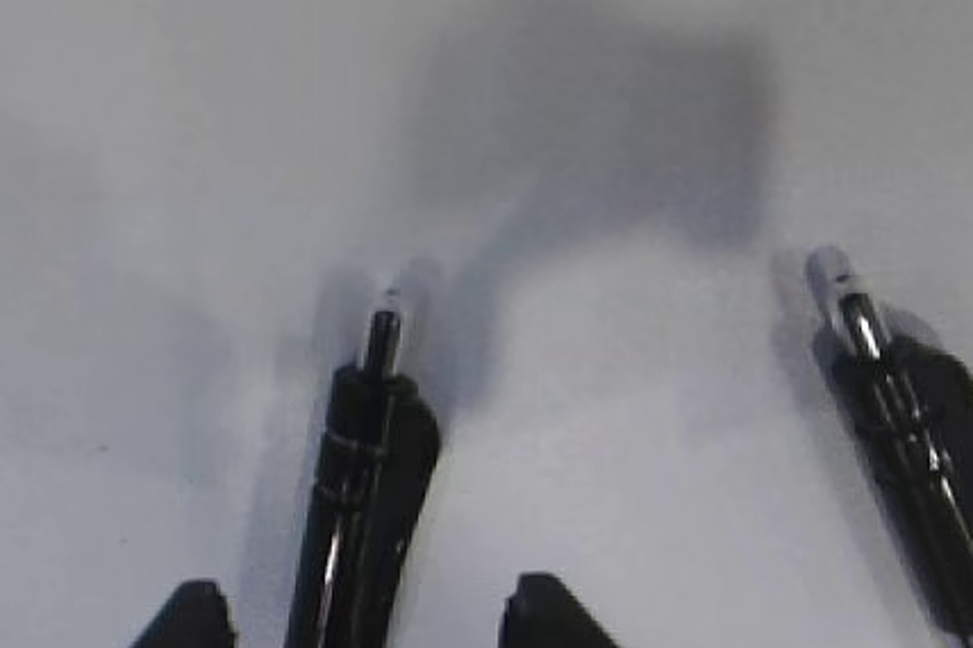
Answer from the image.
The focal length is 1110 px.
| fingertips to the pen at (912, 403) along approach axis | 3.0 centimeters |
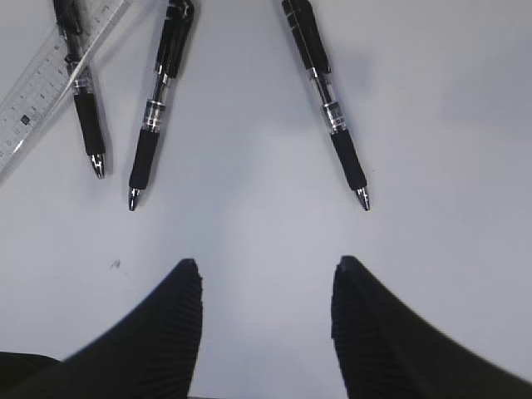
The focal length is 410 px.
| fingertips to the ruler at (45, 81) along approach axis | 16.4 centimeters |
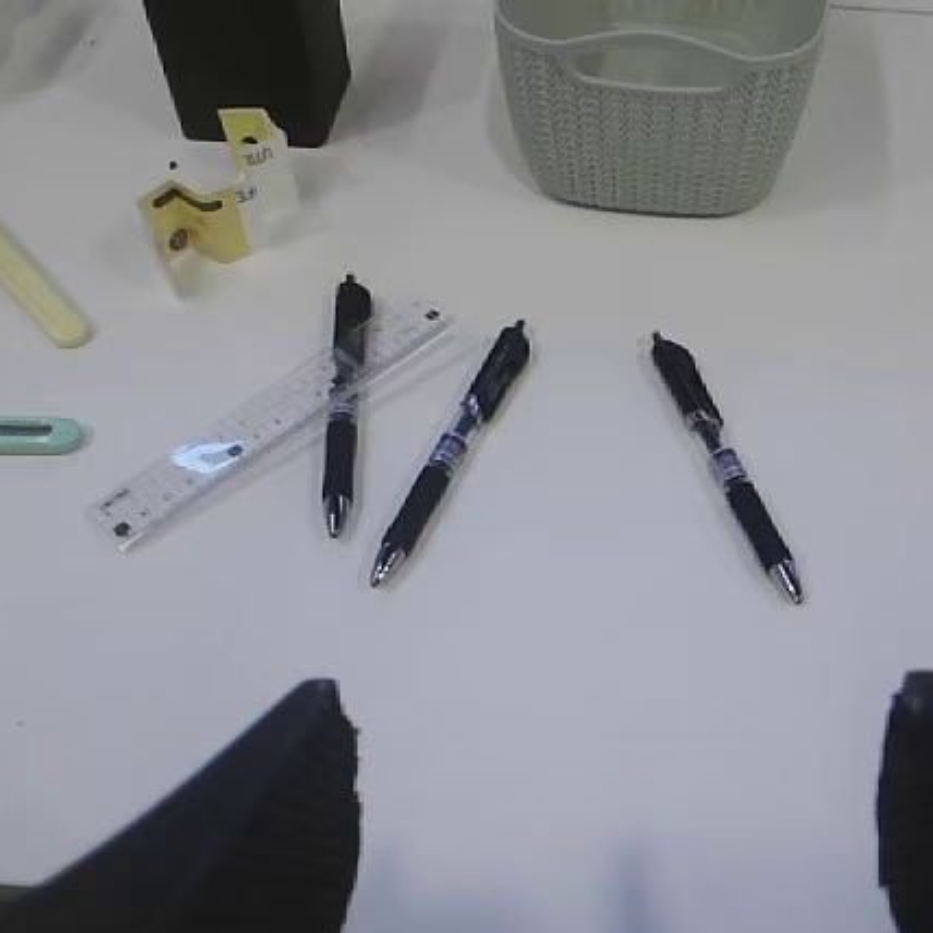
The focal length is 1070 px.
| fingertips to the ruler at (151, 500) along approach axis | 27.8 centimeters |
